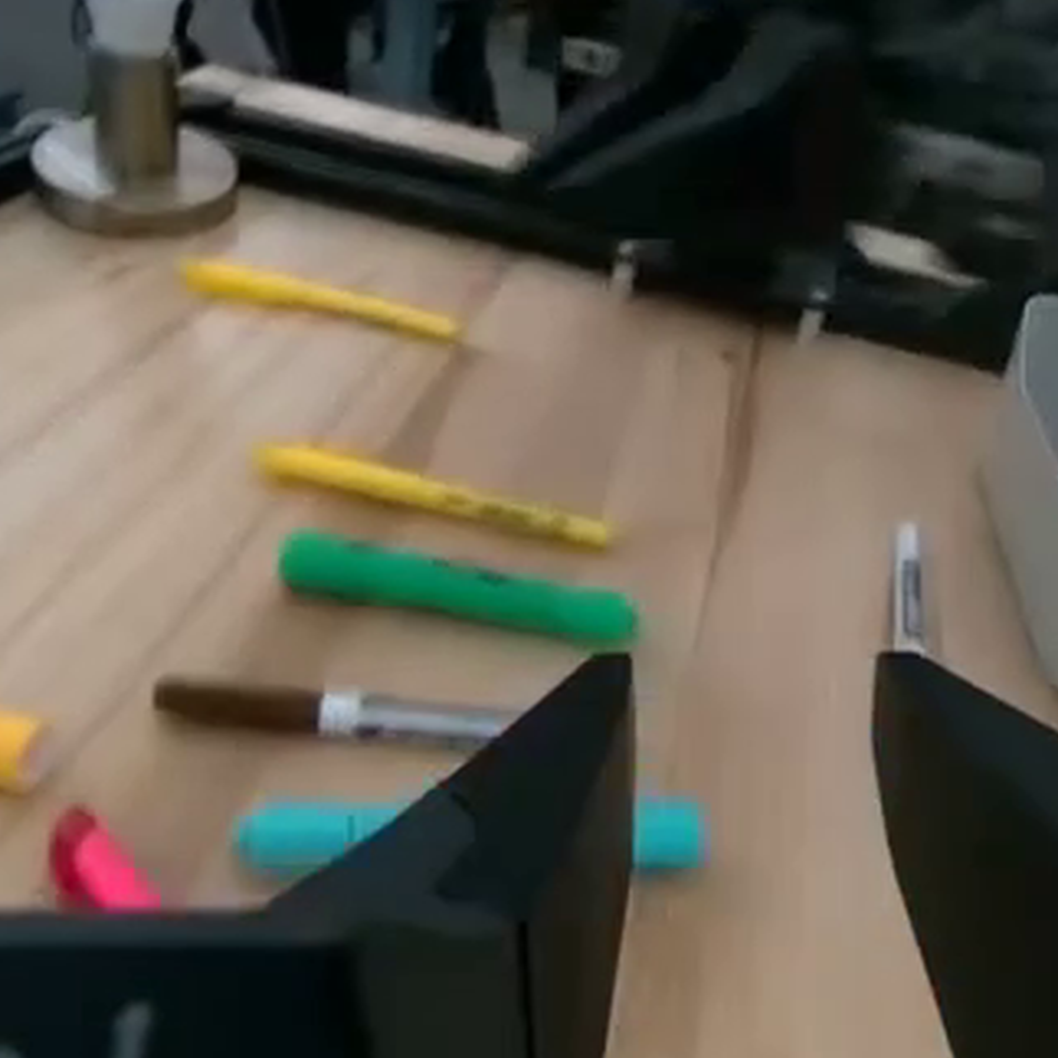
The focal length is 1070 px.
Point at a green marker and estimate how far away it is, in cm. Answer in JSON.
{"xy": [348, 568], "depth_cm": 35.5}
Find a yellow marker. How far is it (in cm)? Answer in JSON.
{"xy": [299, 463], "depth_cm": 40.4}
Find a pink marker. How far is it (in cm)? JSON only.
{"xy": [80, 863], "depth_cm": 25.7}
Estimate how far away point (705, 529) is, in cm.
43.7
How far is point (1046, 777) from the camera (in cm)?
7.6
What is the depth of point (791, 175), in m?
0.270
